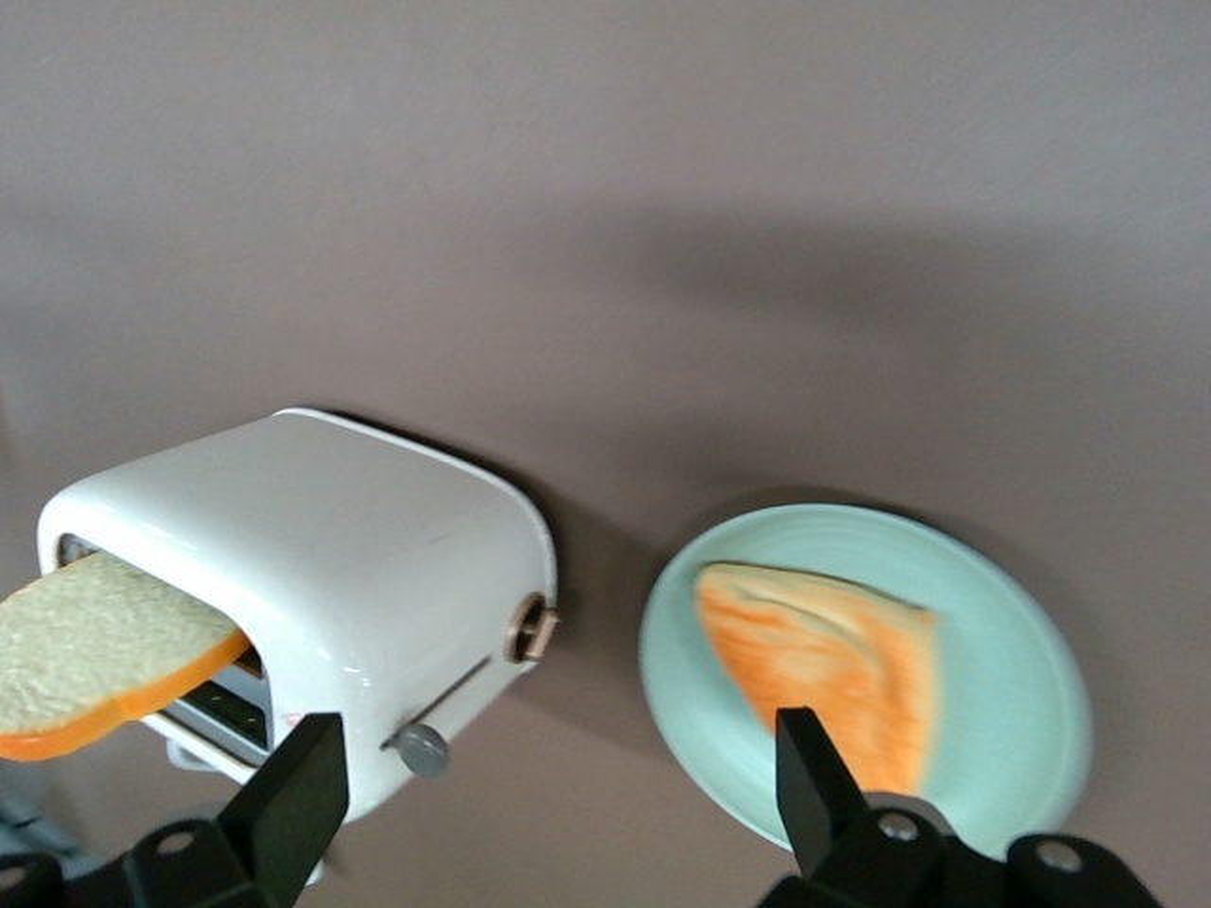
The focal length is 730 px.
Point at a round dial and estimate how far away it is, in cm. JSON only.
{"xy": [538, 628], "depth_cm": 38.7}
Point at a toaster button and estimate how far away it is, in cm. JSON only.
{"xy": [424, 750], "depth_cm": 30.1}
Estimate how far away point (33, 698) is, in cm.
28.6
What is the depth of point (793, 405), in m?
0.334
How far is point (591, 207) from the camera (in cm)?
35.0
